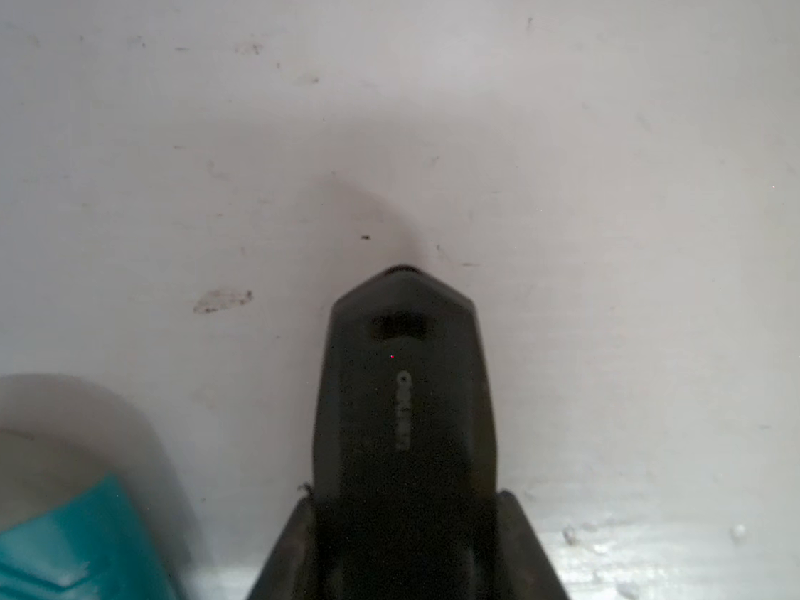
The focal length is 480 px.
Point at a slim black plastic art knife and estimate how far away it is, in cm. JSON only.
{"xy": [404, 404], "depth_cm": 8.1}
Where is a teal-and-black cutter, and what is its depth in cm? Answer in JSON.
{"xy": [41, 566], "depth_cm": 9.1}
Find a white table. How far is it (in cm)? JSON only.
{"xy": [676, 121], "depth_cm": 10.6}
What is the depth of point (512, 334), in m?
0.11
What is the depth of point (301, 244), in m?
0.11
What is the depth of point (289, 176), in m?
0.11
